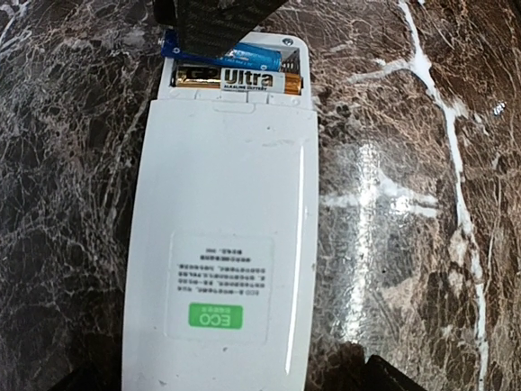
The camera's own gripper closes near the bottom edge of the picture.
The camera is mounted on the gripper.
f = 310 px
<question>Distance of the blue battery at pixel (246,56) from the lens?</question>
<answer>9.6cm</answer>
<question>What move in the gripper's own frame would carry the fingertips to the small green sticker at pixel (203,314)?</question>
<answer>0.8cm to the left; 2.9cm up; 0.1cm forward</answer>
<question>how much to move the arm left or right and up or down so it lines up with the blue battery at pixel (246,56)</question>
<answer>0.4cm to the right; 9.8cm up</answer>
